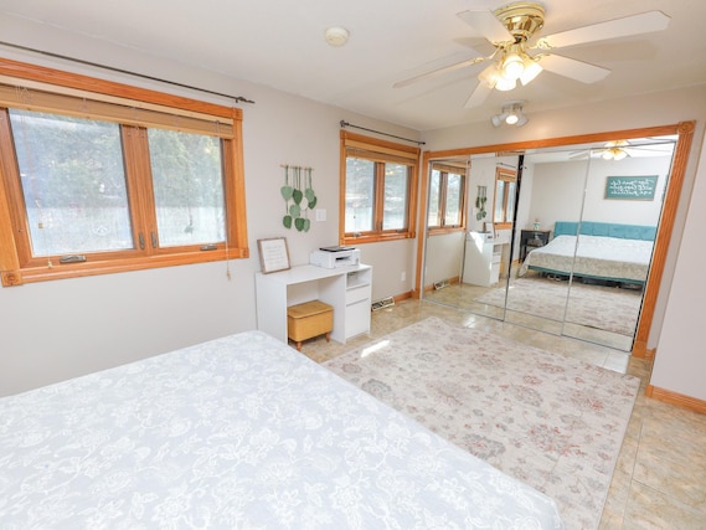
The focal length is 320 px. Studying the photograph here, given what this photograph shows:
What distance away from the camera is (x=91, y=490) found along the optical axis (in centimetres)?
83

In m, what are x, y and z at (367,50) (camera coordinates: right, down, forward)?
(0.09, -1.38, 2.04)

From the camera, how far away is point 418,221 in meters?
4.46

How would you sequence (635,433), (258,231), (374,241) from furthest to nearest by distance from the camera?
(374,241) > (258,231) > (635,433)

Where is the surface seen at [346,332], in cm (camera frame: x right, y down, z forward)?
(-6, 67, 315)

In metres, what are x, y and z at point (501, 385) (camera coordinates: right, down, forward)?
(1.14, 0.93, 2.45)

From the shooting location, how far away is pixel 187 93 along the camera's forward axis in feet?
7.41

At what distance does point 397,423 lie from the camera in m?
1.11

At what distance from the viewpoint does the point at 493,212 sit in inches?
155

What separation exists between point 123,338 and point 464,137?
4.03 m

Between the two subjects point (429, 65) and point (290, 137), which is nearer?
point (429, 65)

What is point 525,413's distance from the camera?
83.8 inches

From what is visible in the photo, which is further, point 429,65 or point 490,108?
point 490,108

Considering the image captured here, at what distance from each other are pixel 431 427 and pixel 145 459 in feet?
5.19

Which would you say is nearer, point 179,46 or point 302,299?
point 179,46

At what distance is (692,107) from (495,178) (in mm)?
1602

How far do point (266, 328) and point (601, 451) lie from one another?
8.11ft

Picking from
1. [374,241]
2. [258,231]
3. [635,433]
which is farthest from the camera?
[374,241]

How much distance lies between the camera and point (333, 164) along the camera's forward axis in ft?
10.8

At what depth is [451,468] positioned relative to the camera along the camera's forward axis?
928 millimetres

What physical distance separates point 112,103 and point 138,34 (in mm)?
445

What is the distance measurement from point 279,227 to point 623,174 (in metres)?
3.20

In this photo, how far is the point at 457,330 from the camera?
3.48 meters
